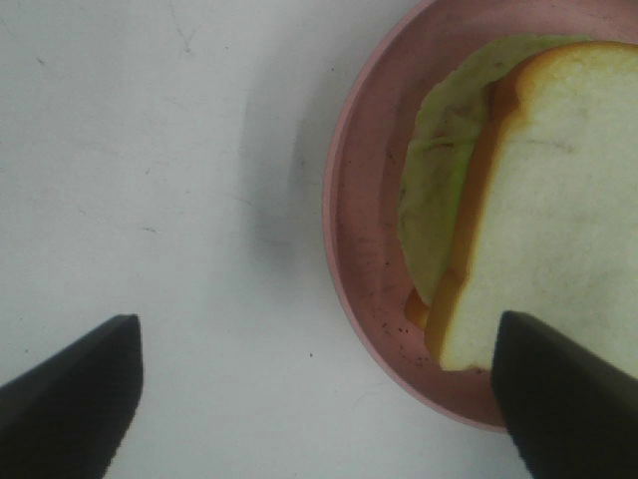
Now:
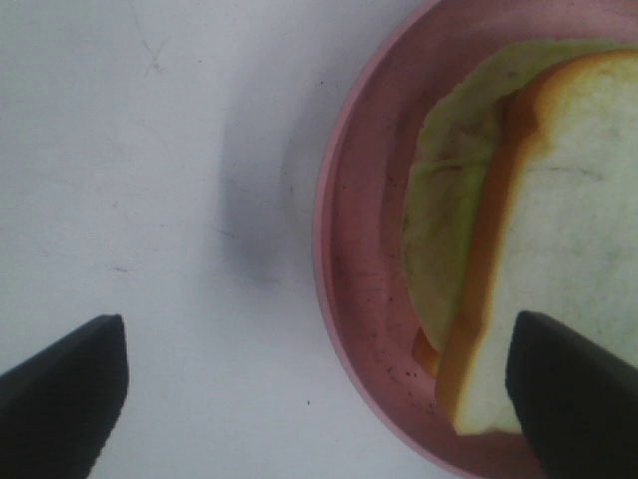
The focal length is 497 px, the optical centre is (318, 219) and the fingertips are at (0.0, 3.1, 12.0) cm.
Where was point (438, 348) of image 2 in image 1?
[427, 303]
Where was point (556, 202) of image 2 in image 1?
[533, 169]
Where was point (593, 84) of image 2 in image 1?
[566, 70]
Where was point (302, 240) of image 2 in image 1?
[311, 209]
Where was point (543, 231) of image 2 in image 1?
[521, 194]
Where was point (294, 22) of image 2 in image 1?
[310, 15]
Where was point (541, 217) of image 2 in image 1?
[520, 182]
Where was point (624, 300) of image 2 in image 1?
[588, 258]
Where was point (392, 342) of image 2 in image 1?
[387, 302]
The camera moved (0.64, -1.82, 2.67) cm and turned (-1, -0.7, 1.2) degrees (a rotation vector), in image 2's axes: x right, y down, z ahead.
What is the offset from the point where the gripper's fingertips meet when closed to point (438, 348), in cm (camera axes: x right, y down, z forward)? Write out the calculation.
In image 1: (427, 303)
Lens distortion: small
With the camera's turn undone = (427, 303) rotated by (1, 0.7, -1.2) degrees = (435, 292)
Parallax in y = 292 - 348 = -56 px
Pixels from centre = 292 - 219 = 73 px
Depth = (focal length · move down - pixels from centre · move ahead) / parallax = (497 · (-1.82) - 73 · 2.67) / (-56) = (-904.54 - 194.91) / (-56) = -1099.45 / (-56) = 19.6 cm
Right of the camera = (x - centre x) · depth / focal length = (438 - 318) · 19.6 / 497 = 4.7 cm
Down from the camera = (y - centre y) · depth / focal length = (348 - 219) · 19.6 / 497 = 5.1 cm
From the fingertips = (right, down, depth) - fingertips = (4.7, 5.1, 19.6) - (0.0, 3.1, 12.0) = (4.7, 2.0, 7.6) cm
Would the fingertips close on that exact spot? no
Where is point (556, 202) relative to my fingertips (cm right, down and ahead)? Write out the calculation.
In image 1: (533, 169)
Lens distortion: small
With the camera's turn undone = (533, 169) rotated by (1, 0.7, -1.2) degrees = (539, 155)
Parallax in y = 155 - 202 = -47 px
Pixels from centre = 155 - 219 = -64 px
Depth = (focal length · move down - pixels from centre · move ahead) / parallax = (497 · (-1.82) - (-64) · 2.67) / (-47) = (-904.54 - (-170.88)) / (-47) = -733.66 / (-47) = 15.6 cm
Right of the camera = (x - centre x) · depth / focal length = (556 - 318) · 15.6 / 497 = 7.5 cm
Down from the camera = (y - centre y) · depth / focal length = (202 - 219) · 15.6 / 497 = -0.5 cm
From the fingertips = (right, down, depth) - fingertips = (7.5, -0.5, 15.6) - (0.0, 3.1, 12.0) = (7.5, -3.6, 3.6) cm
Would the fingertips close on that exact spot? no
